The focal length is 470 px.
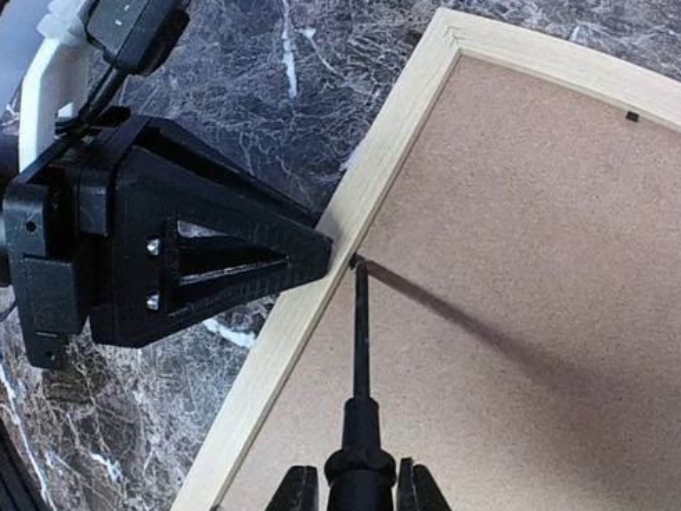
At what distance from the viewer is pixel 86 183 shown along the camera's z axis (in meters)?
0.12

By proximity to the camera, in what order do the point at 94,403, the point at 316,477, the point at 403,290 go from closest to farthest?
the point at 316,477
the point at 403,290
the point at 94,403

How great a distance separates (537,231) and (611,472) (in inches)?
3.40

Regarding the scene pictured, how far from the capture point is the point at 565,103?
157 mm

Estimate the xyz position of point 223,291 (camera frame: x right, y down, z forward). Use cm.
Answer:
(-4.1, 1.3, 16.4)

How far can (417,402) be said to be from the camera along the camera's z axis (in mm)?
159

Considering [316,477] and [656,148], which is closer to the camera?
[316,477]

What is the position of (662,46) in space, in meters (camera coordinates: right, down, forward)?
(0.141, -0.091, 0.161)

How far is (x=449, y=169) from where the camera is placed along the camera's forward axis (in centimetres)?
17.1

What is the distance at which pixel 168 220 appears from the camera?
0.14 m

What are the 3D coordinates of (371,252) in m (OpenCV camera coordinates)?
(0.012, -0.001, 0.178)

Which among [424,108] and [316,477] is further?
[424,108]

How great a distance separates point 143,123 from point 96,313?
0.07 m

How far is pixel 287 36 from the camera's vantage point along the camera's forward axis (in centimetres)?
24.7

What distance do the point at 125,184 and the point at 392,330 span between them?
0.10 m

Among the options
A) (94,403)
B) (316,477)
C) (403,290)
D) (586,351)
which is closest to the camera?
(316,477)

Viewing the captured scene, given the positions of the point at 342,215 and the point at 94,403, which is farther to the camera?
the point at 94,403

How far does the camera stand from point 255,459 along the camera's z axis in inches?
7.10

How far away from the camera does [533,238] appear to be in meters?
0.15

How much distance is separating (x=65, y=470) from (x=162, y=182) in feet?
0.80

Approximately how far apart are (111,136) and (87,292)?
0.05m

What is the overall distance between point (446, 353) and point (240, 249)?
8.6 cm

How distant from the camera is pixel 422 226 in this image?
0.561 feet
